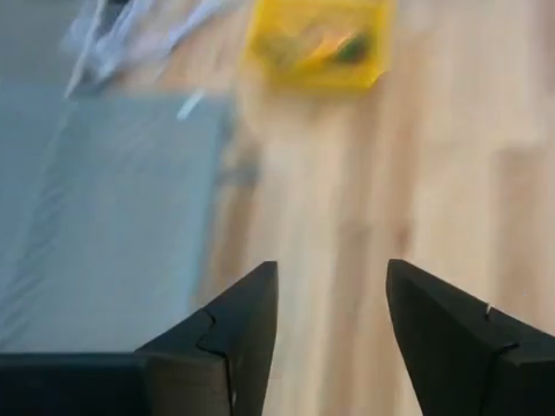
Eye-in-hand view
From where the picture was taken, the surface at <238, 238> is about 0.416 metres away.
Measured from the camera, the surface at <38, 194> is 0.285 metres away.
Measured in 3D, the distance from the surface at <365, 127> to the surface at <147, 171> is 0.258 metres.
